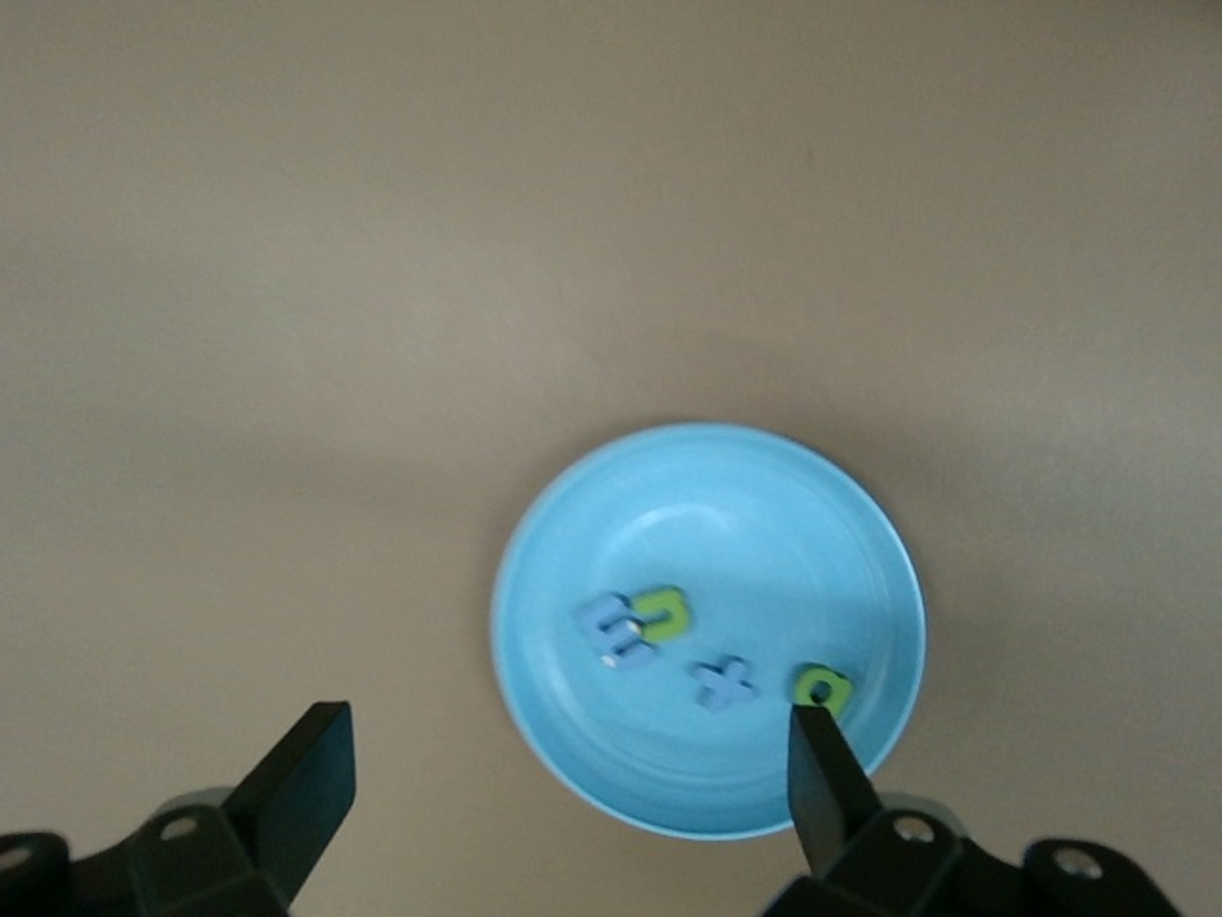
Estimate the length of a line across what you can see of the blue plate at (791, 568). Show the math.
Real size ≈ 19.7 cm
Edge pixels: (531, 744), (880, 513)
Apparent size = √((880 − 531)² + (744 − 513)²) = 419 px
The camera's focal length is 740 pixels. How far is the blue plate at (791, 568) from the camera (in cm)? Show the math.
Depth = focal length × real size / apparent size = 740 × 19.7 / 419 = 34.8 cm
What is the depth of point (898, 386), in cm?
34.8
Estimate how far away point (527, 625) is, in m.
0.360
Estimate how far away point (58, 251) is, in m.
0.379
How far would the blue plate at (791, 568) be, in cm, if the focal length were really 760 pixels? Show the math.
Depth = focal length × real size / apparent size = 760 × 19.7 / 419 = 35.7 cm
